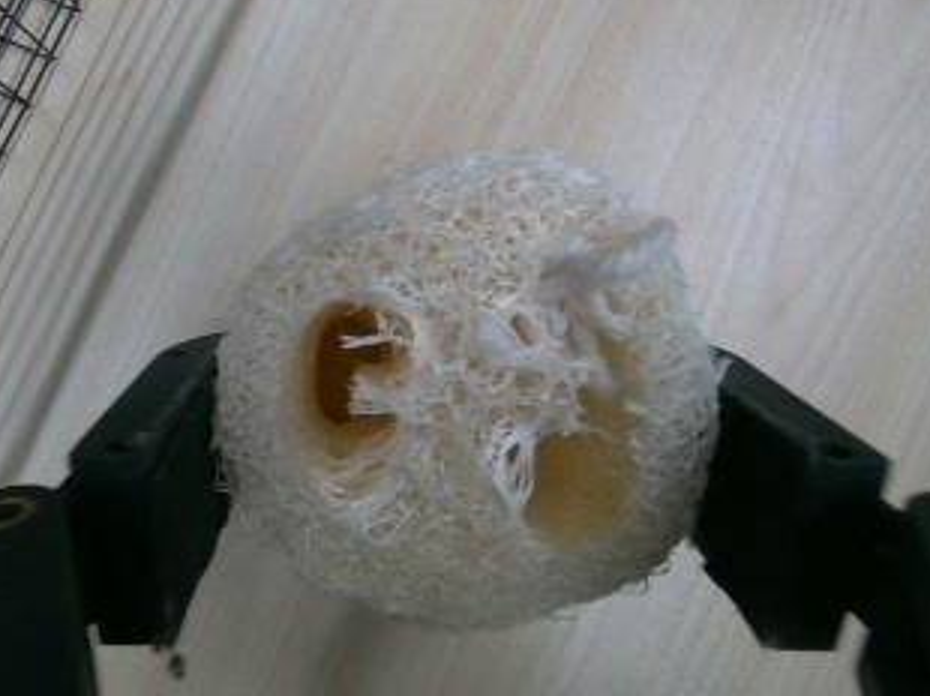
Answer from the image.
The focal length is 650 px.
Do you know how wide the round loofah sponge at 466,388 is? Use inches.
2 inches

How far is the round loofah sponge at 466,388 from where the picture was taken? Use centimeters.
6 centimeters

